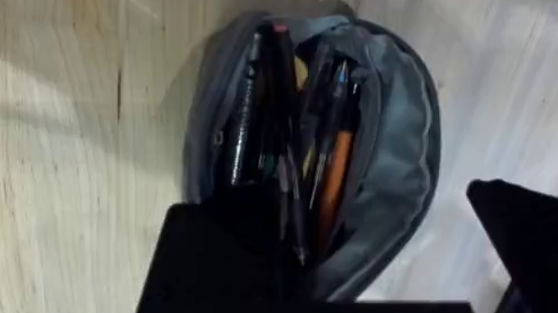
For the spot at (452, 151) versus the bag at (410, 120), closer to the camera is the bag at (410, 120).
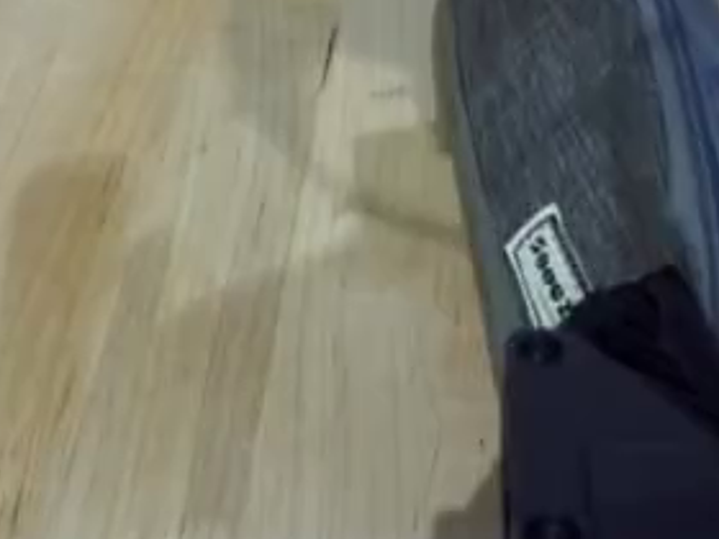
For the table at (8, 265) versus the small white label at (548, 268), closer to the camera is the small white label.
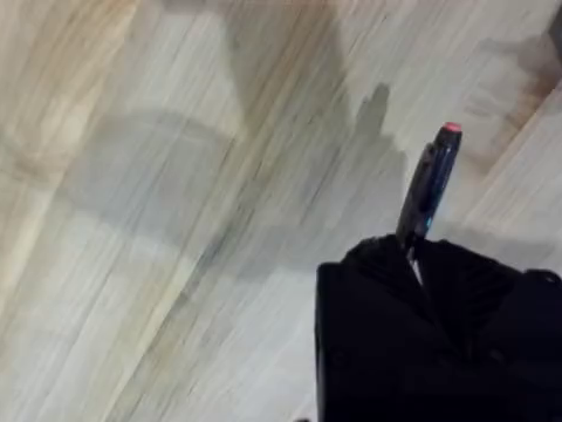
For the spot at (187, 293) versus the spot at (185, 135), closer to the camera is the spot at (185, 135).
